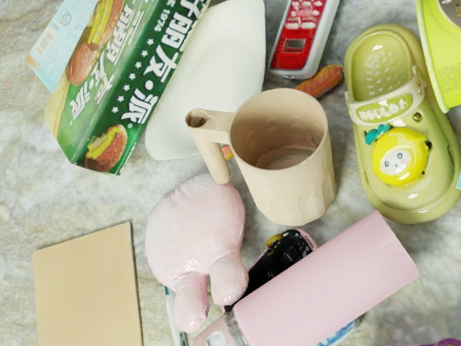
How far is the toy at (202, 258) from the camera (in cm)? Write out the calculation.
Edges: (196, 175), (196, 331)
True size ≈ 15.0 cm
Size in pixels = 331 - 175 = 156 px
Focal length ≈ 740 px
Depth = focal length × true size / size in pixels = 740 × 15.0 / 156 = 71.2 cm
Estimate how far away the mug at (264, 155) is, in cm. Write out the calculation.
Edges: (185, 124), (328, 124)
True size ≈ 12.6 cm
Size in pixels = 328 - 185 = 143 px
Depth = focal length × true size / size in pixels = 740 × 12.6 / 143 = 65.2 cm
